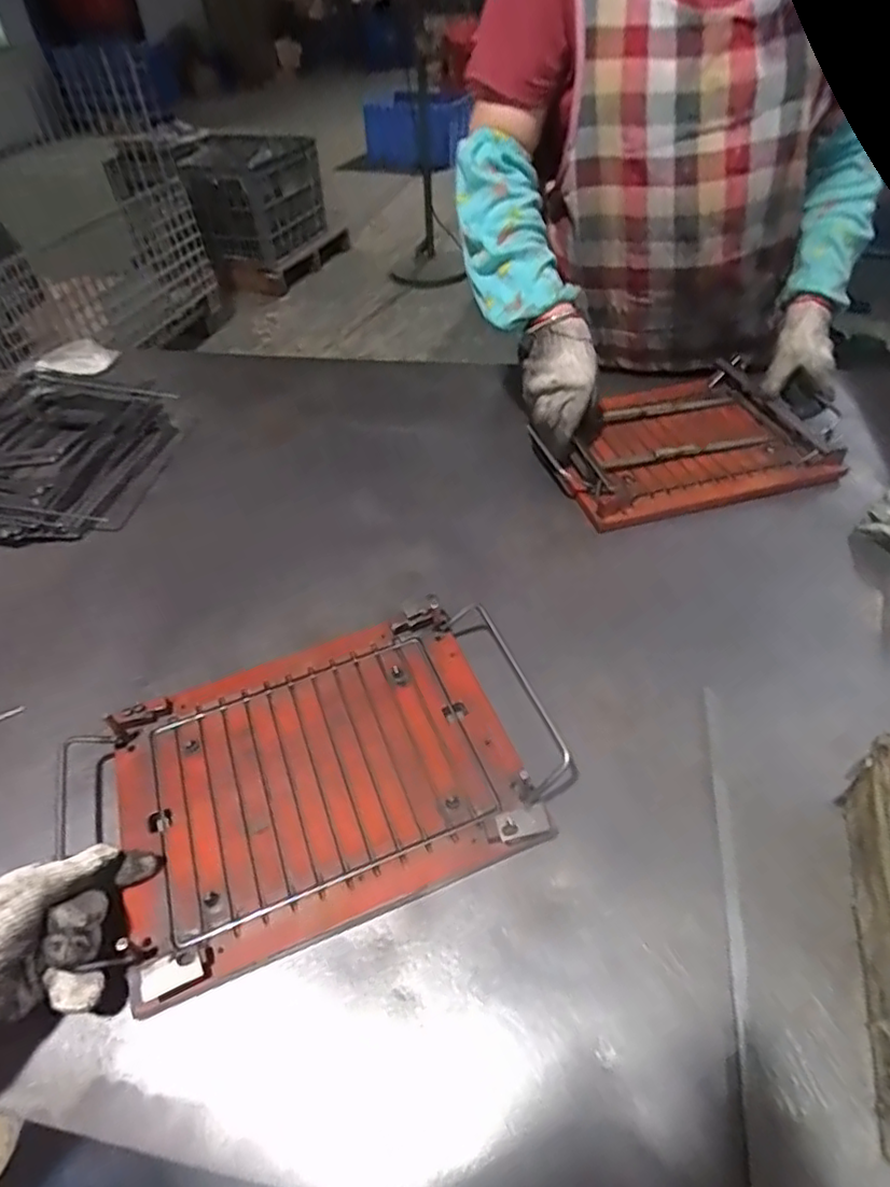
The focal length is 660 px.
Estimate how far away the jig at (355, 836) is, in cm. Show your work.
Edges: (129, 975), (554, 787)
Actual size ≈ 36.8 cm
Size in the image = √((554 − 129)² + (975 − 787)²) = 465 px
Distance = focal length × actual size / size in the image = 660 × 36.8 / 465 = 52.2 cm
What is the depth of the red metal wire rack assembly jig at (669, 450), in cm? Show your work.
Edges: (530, 427), (846, 471)
Actual size ≈ 39.2 cm
Size in the image = √((846 − 530)² + (471 − 427)²) = 319 px
Distance = focal length × actual size / size in the image = 660 × 39.2 / 319 = 81.1 cm
